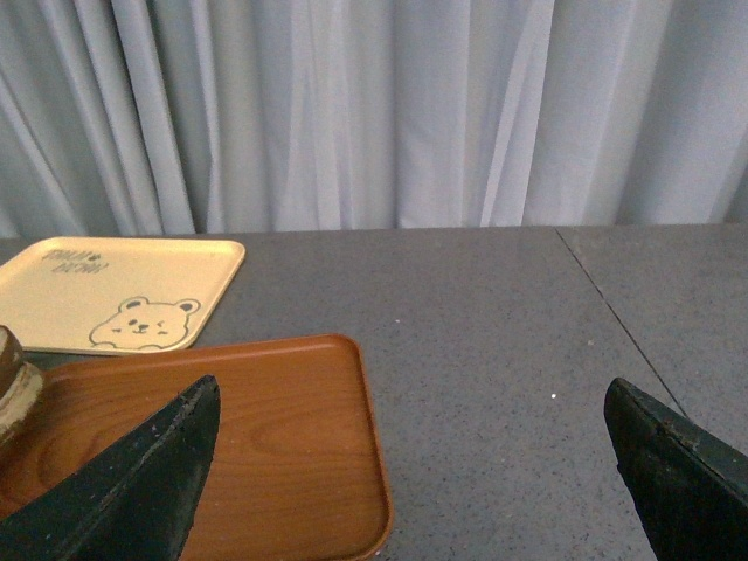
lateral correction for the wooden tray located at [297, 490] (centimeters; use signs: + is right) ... -6
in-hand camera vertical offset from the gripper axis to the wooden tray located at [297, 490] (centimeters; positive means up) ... -23
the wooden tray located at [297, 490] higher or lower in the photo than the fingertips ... lower
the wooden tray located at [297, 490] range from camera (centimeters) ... 34
